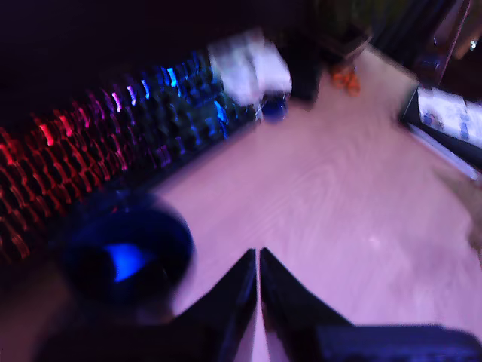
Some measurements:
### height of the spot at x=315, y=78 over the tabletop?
2.2 centimetres.

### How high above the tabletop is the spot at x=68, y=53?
15.5 centimetres.

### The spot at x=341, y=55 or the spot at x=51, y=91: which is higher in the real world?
The spot at x=51, y=91.

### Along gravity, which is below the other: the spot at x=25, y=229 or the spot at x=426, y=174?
The spot at x=426, y=174.

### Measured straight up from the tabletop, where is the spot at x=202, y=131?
3.5 centimetres.

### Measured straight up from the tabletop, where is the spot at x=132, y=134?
4.0 centimetres.

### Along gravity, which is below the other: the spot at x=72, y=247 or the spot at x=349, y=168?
The spot at x=349, y=168.

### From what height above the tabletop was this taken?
31.3 centimetres.

